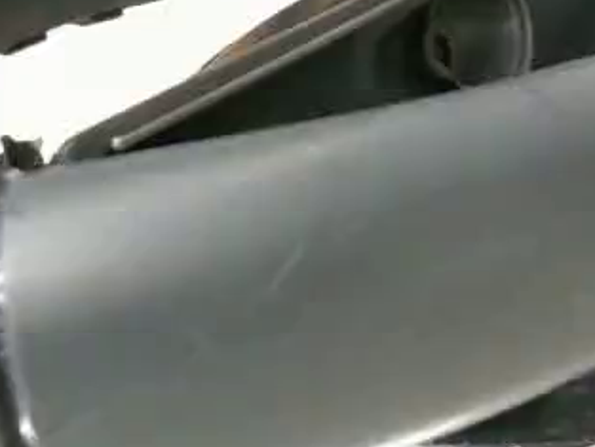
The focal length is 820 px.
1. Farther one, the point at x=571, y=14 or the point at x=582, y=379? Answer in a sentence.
I'd go with the point at x=571, y=14.
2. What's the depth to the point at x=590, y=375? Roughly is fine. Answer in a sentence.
It's 8 cm away.
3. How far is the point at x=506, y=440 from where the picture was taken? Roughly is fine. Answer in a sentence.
That's 8 cm.
